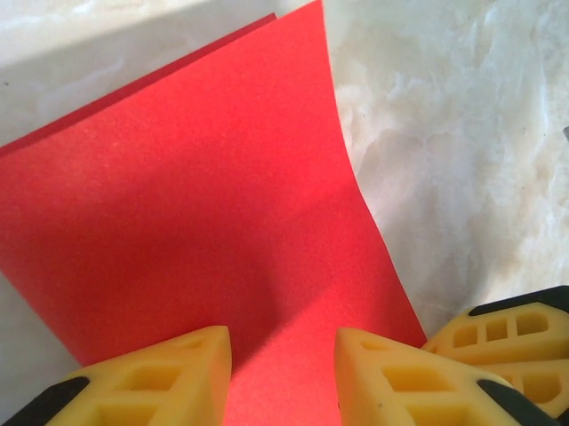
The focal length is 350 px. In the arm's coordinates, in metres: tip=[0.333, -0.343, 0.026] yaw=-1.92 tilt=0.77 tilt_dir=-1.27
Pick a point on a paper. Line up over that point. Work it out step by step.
Paper: pixel (196, 223)
Where the gripper would land: (260, 332)
Gap right in the picture ≈ -0.019 m
Gap up in the picture ≈ 0.032 m
Picture right, in the arm's axes = (cos(yaw), sin(yaw)) = (cos(-1.92), sin(-1.92)) = (-0.342, -0.940)
Picture up, in the arm's axes = (-sin(yaw), cos(yaw)) = (0.940, -0.342)
Move = gap right · picture right + gap up · picture up = -0.019 · (-0.342, -0.940) + 0.032 · (0.940, -0.342) = (0.037, 0.007) m
Target = tip + move = (0.333, -0.343) + (0.037, 0.007) = (0.370, -0.336) m
Length of the move = √(0.037² + 0.007²) = 0.038 m
Lined up before the move (within 0.02 m)? 0.038 ≥ 0.02, so no
